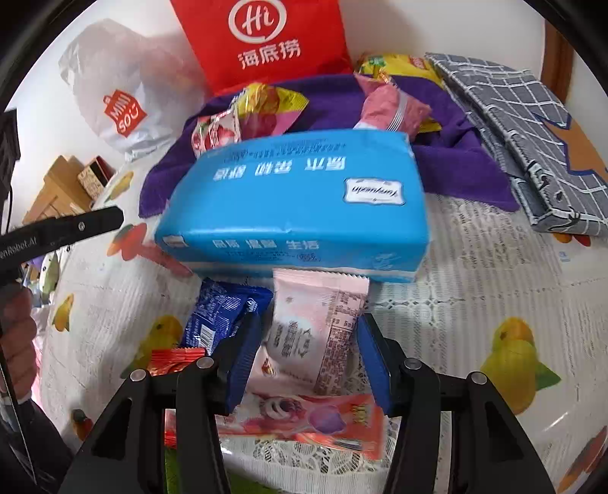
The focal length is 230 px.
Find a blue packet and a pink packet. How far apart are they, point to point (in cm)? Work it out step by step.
Blue packet: pixel (222, 302), depth: about 12.9 cm
Pink packet: pixel (303, 354), depth: about 11.0 cm
Gap in the image plane: about 5.2 cm
Depth gap = 12.9 - 11.0 = 1.9 cm
Distance = sqrt(gap in the image plane^2 + depth gap^2) = sqrt(5.2^2 + 1.9^2) = 5.5 cm
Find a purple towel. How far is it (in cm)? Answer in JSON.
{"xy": [455, 167], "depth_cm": 14.1}
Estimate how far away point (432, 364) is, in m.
0.107
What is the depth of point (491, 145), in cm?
16.6
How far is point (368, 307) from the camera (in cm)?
13.2
